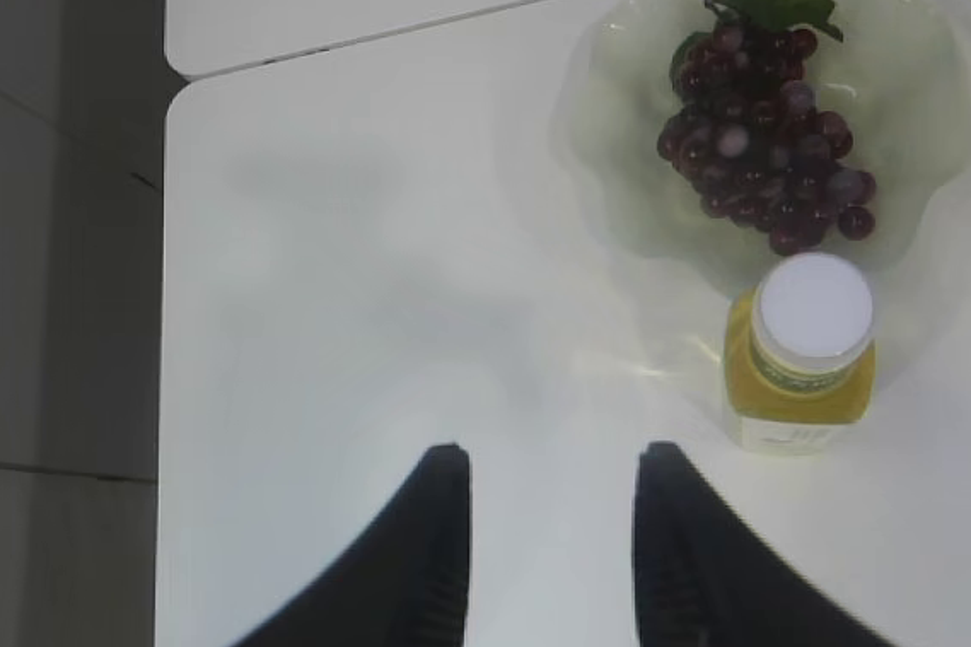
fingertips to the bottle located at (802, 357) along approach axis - 15.9 centimetres
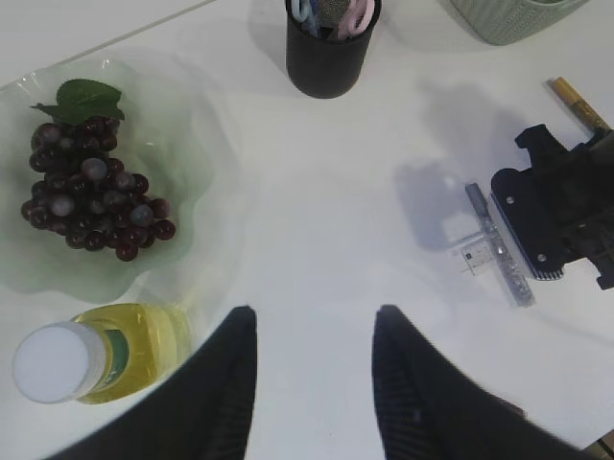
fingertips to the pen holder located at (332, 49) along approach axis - 33.4 centimetres
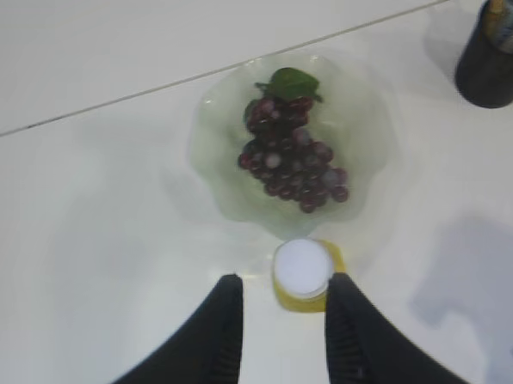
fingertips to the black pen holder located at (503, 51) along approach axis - 33.8 centimetres
